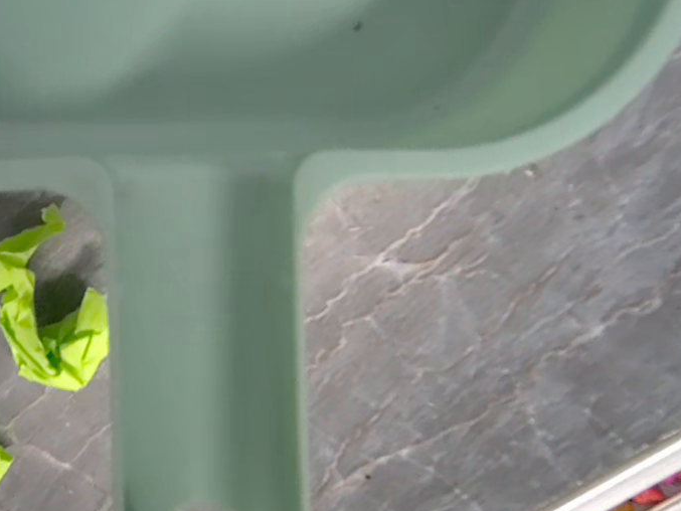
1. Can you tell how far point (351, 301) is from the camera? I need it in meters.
That's 0.180 meters.
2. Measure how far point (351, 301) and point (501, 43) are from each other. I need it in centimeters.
I'd say 7.1 centimeters.
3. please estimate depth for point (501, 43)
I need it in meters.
Looks like 0.130 meters.
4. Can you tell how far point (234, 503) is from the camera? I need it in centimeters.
Maybe 9.8 centimeters.
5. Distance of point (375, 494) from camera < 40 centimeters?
Yep.
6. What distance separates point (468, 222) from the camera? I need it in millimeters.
The depth is 180 millimeters.
